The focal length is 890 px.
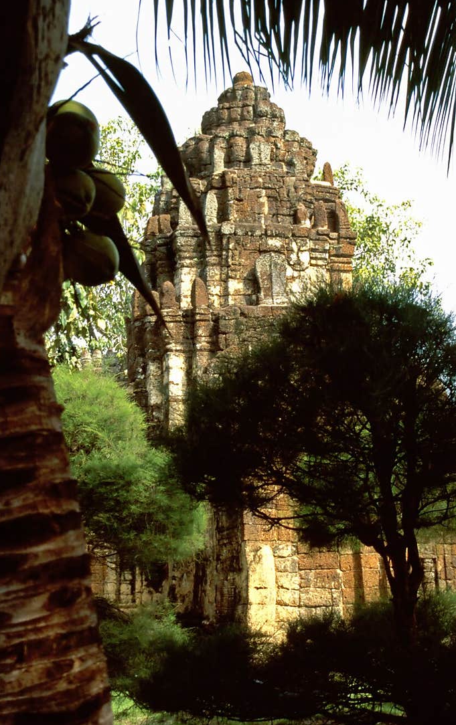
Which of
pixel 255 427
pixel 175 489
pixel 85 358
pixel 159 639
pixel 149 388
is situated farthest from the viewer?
pixel 85 358

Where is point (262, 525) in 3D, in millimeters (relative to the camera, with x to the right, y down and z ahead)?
(437, 2086, 11414)

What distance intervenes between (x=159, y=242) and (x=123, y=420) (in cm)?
506

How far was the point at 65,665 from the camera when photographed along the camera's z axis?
175 cm

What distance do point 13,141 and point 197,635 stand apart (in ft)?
18.8

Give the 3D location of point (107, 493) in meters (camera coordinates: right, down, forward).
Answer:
(-1.39, 1.51, 10.24)

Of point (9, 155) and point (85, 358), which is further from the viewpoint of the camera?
point (85, 358)

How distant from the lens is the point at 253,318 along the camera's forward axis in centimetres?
1348

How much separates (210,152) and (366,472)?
11.2m

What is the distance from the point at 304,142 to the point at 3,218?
16028mm

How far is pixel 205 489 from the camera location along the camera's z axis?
6.74 metres

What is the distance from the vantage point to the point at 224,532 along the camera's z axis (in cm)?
1212

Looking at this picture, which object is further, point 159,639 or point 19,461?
point 159,639

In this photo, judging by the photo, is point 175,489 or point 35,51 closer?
point 35,51

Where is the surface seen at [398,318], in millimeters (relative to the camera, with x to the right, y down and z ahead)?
(1207, -315, 6358)

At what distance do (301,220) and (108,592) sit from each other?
687cm

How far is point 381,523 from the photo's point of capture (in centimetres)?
629

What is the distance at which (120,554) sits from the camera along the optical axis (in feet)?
35.0

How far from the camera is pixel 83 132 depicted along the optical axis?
84.0 inches

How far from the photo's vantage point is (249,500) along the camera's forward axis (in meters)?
6.71

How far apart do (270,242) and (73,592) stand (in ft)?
44.1

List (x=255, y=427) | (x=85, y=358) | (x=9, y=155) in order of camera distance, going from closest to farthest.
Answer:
(x=9, y=155), (x=255, y=427), (x=85, y=358)

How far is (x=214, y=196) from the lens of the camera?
1515cm
